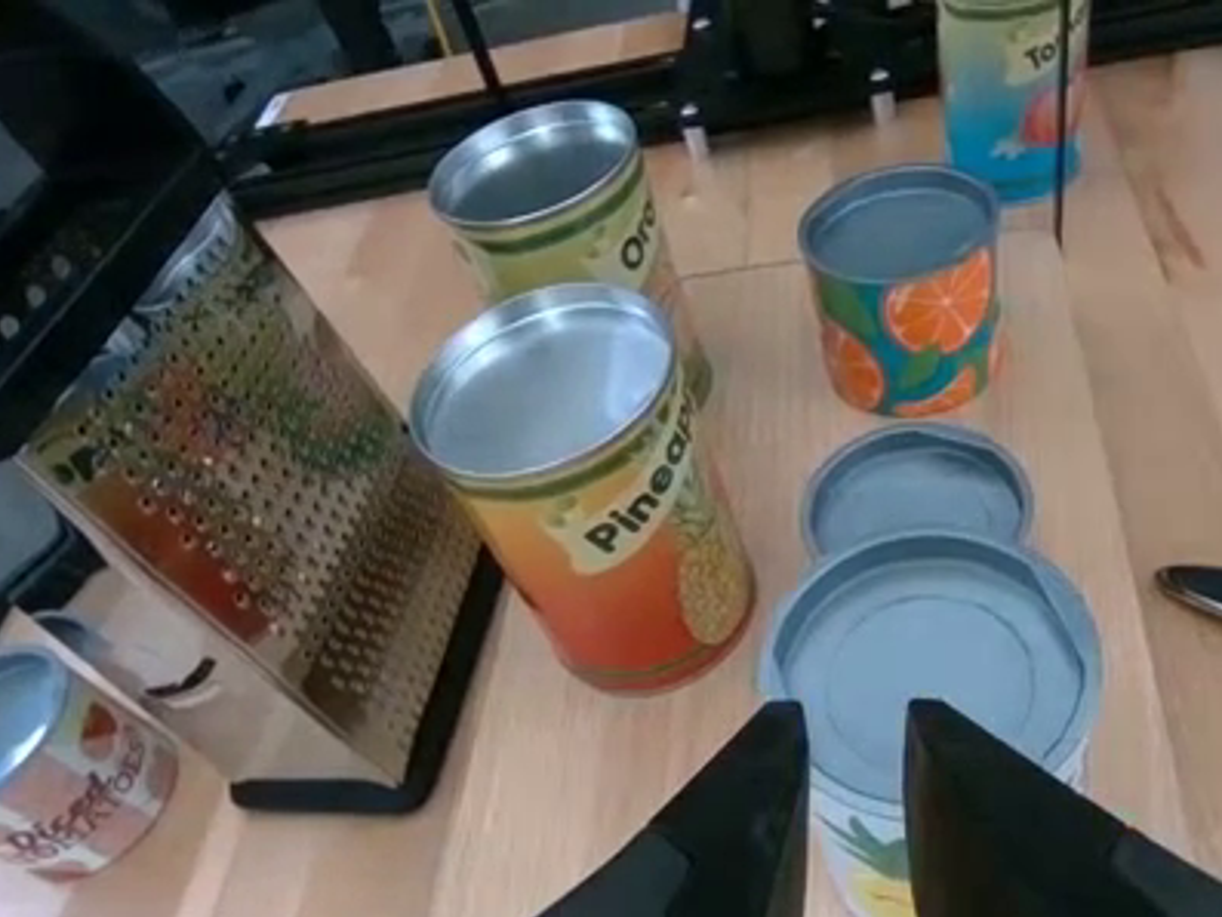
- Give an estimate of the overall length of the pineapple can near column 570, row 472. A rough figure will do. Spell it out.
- twelve centimetres
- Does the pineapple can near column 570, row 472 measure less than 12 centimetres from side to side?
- yes
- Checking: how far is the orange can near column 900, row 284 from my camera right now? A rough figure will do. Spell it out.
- thirty centimetres
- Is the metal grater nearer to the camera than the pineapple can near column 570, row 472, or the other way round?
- the pineapple can
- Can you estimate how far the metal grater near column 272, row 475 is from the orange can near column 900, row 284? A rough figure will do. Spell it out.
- twenty centimetres
